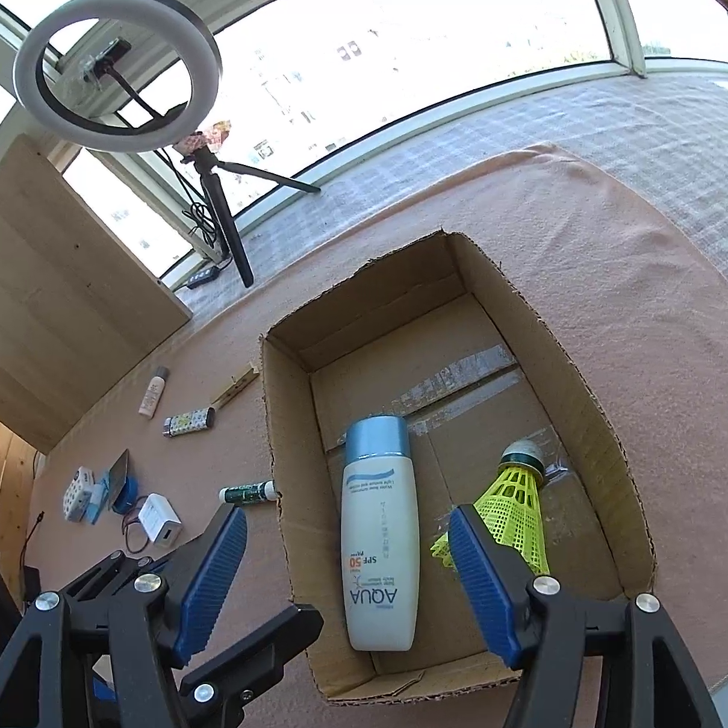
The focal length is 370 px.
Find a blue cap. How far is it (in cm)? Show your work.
Position in the image: (377, 440)
Edge pixels: (345, 442), (407, 434)
Size in pixels = sqrt((407 - 345)**2 + (442 - 434)**2) = 63 px
Physical size ~ 4.0 cm
Distance = focal length * physical size / size in pixels = 370 * 4.0 / 63 = 23.5 cm
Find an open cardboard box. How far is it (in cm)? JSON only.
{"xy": [284, 417], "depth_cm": 25.0}
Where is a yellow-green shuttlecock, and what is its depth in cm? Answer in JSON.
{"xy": [516, 507], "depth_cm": 17.0}
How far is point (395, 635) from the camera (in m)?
0.170
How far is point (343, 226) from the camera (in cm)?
40.9
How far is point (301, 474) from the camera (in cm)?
23.6
